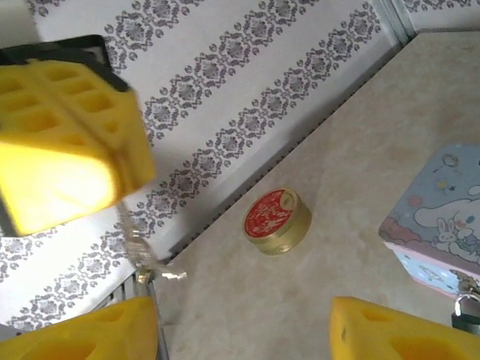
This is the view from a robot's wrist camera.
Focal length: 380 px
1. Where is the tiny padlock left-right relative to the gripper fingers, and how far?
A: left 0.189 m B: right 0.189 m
B
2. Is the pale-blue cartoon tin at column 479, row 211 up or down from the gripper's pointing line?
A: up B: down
B
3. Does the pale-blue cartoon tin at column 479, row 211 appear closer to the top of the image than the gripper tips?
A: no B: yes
B
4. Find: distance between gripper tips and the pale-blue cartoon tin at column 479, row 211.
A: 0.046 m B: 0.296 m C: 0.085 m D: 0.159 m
B
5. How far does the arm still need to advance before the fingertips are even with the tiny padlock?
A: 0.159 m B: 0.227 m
A
